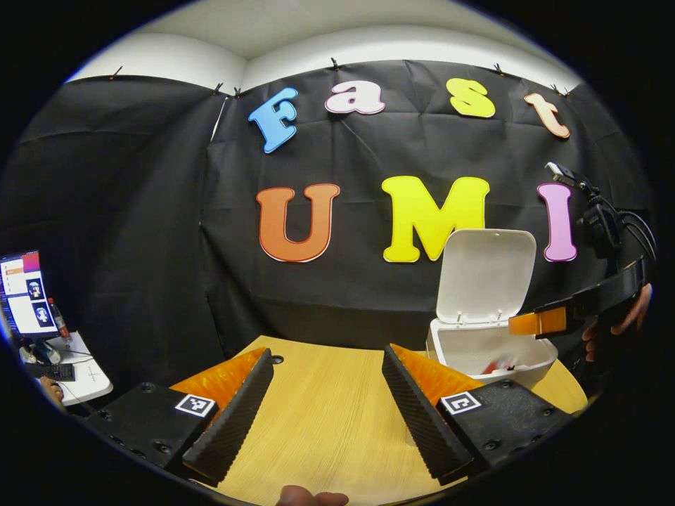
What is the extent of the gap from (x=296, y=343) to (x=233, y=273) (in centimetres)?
35.0

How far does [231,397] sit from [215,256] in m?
0.81

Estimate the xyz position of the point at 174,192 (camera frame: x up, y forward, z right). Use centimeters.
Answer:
(27.0, 66.8, -62.1)

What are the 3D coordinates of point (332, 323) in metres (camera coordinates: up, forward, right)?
(-0.241, 0.644, -0.015)

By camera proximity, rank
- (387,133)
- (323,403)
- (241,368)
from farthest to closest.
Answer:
(387,133) > (323,403) > (241,368)

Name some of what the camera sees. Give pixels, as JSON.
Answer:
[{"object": "bench", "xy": [326, 393]}]

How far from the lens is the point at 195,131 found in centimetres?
69.6

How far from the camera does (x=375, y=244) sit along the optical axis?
60.5 cm

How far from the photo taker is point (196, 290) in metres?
0.75

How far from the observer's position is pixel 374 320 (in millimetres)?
612

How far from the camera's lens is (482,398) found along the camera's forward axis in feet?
0.18

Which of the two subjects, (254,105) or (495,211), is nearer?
(495,211)

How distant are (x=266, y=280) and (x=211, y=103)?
0.99 m

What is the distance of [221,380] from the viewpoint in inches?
3.32

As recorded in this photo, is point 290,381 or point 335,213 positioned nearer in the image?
point 290,381

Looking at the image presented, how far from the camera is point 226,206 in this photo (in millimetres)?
728

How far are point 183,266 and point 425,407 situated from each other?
35.20 inches

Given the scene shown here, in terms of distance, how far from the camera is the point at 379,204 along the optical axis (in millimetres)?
596
